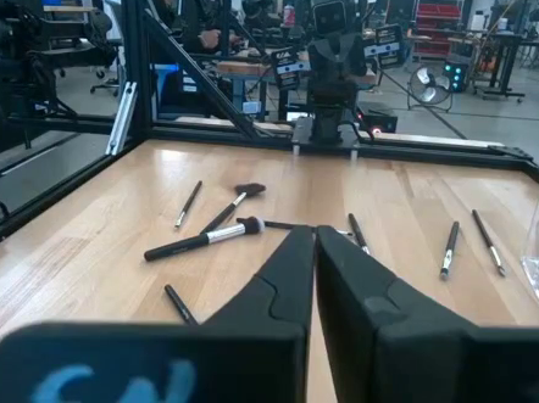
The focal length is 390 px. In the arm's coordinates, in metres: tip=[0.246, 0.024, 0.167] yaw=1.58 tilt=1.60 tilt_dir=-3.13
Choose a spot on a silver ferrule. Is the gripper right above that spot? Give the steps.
Silver ferrule: pixel (231, 231)
Going straight down, the gripper lands: below the picture
Error right in the picture: about -0.051 m
Error up in the picture: about 0.295 m
Picture right, in the arm's axes = (cos(yaw), sin(yaw)) = (cos(1.58), sin(1.58)) = (-0.009, 1.000)
Picture up, in the arm's axes = (-sin(yaw), cos(yaw)) = (-1.000, -0.009)
Move = error right * picture right + error up * picture up = -0.051 * (-0.009, 1.000) + 0.295 * (-1.000, -0.009) = (-0.295, -0.054) m
Goal = tip + move = (0.246, 0.024) + (-0.295, -0.054) = (-0.049, -0.030) m
Distance to move = sqrt((-0.295)^2 + (-0.054)^2) = 0.300 m
Lined up (within 0.02 m)? 0.300 >= 0.02, so no
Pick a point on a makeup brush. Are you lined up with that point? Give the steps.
Makeup brush: pixel (246, 190)
Going straight down, the gripper lands: below the picture
Error right in the picture: about -0.042 m
Error up in the picture: about 0.415 m
Picture right, in the arm's axes = (cos(yaw), sin(yaw)) = (cos(1.58), sin(1.58)) = (-0.009, 1.000)
Picture up, in the arm's axes = (-sin(yaw), cos(yaw)) = (-1.000, -0.009)
Move = error right * picture right + error up * picture up = -0.042 * (-0.009, 1.000) + 0.415 * (-1.000, -0.009) = (-0.415, -0.046) m
Goal = tip + move = (0.246, 0.024) + (-0.415, -0.046) = (-0.169, -0.022) m
Distance to move = sqrt((-0.415)^2 + (-0.046)^2) = 0.418 m
Lined up (within 0.02 m)? 0.418 >= 0.02, so no
